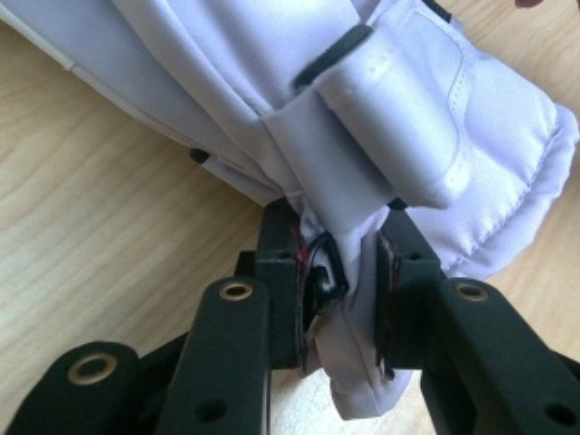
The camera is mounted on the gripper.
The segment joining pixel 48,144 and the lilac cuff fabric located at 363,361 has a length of 12 centimeters.
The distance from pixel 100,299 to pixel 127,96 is 6 centimeters.
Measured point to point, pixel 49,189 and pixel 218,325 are 10 centimeters apart.
